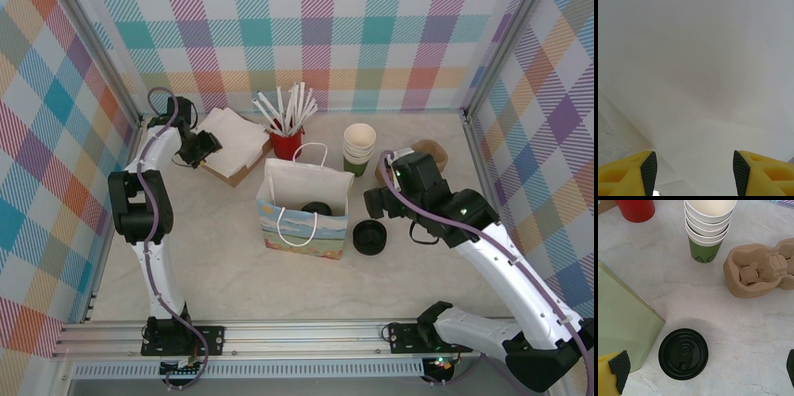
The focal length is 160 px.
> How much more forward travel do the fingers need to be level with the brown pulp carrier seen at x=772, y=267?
25.7 centimetres
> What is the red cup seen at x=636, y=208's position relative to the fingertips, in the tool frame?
17.5 centimetres left; 9.9 centimetres up; 38.3 centimetres forward
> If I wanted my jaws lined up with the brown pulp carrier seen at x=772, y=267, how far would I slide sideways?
13.6 centimetres right
